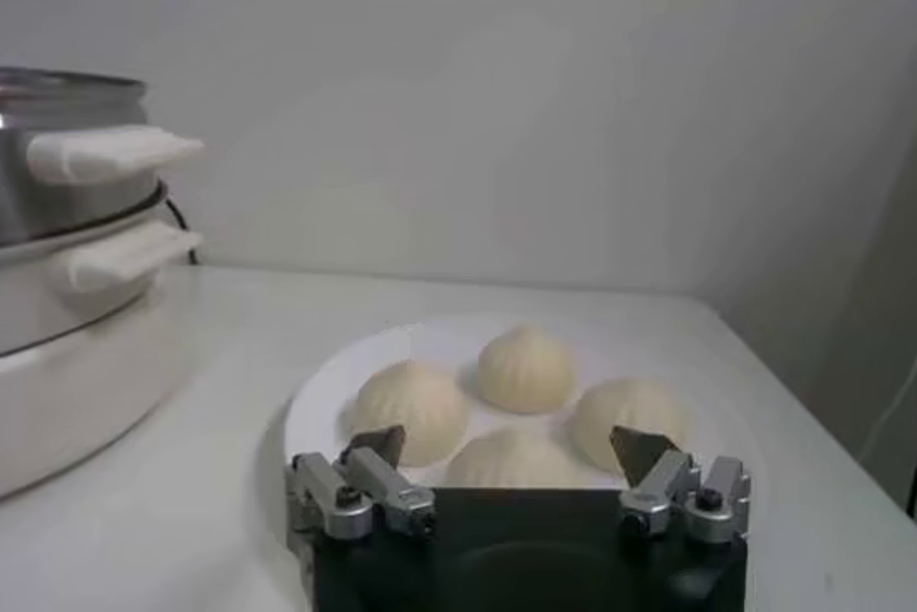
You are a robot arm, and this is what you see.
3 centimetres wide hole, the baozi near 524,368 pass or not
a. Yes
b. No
b. No
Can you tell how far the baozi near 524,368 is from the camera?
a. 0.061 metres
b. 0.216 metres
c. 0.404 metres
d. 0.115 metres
c. 0.404 metres
